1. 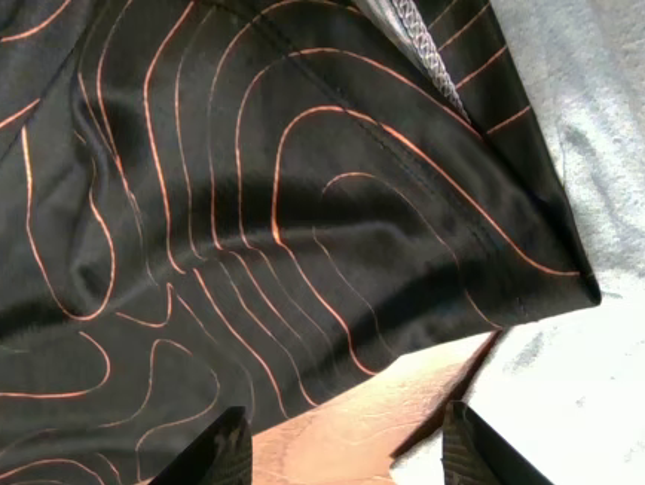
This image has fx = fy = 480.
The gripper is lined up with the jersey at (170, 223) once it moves 5.4 cm to the left and 2.1 cm up.
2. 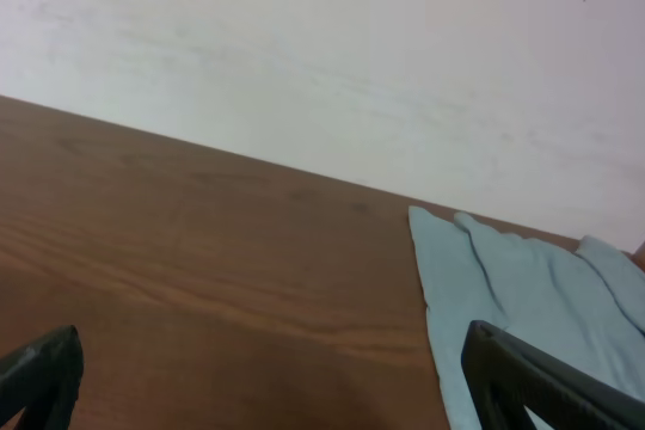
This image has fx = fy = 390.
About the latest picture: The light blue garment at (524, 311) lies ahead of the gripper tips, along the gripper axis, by 26.2 cm.
